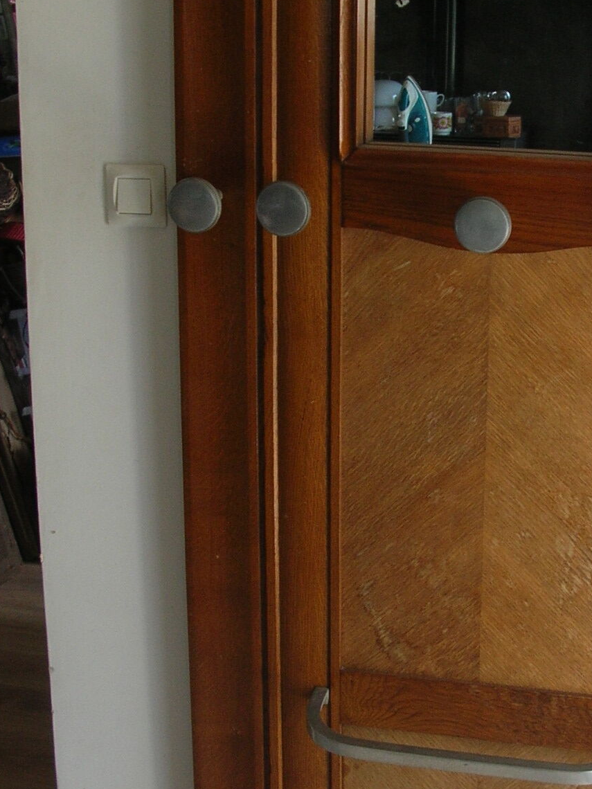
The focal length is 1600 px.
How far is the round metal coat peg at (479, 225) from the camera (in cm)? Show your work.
Opposite edges: (454, 225), (511, 225)
Physical size: about 7.2 cm
Size in the image = 511 - 454 = 57 px
Distance from the camera = focal length * physical size / size in the image = 1600 * 7.2 / 57 = 202.1 cm
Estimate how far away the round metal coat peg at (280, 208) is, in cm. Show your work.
Opposite edges: (283, 180), (283, 236)
Physical size: about 7.1 cm
Size in the image = 236 - 180 = 56 px
Distance from the camera = focal length * physical size / size in the image = 1600 * 7.1 / 56 = 202.9 cm
